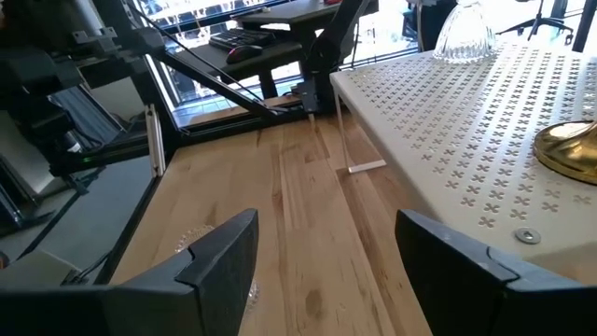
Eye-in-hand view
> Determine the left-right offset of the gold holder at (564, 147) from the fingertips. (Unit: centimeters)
13.7 cm right.
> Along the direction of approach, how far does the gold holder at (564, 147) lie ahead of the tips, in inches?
~2.6 in.
